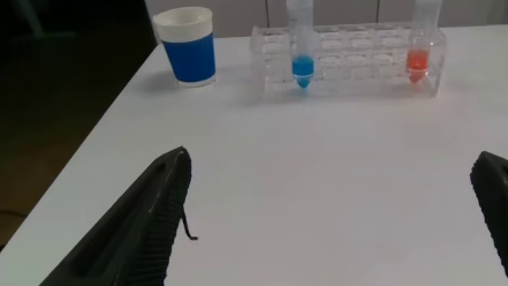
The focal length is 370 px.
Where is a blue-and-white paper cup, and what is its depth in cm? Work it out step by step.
Pixel: (183, 24)
Opposite edges: (181, 8), (187, 85)
Apparent size = √((187 − 181)² + (85 − 8)²) = 77 px
Physical size ≈ 10.5 cm
Distance = focal length × physical size / apparent size = 370 × 10.5 / 77 = 50.5 cm
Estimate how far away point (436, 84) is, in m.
0.478
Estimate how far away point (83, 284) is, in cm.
7.1
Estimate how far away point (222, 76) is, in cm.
55.6
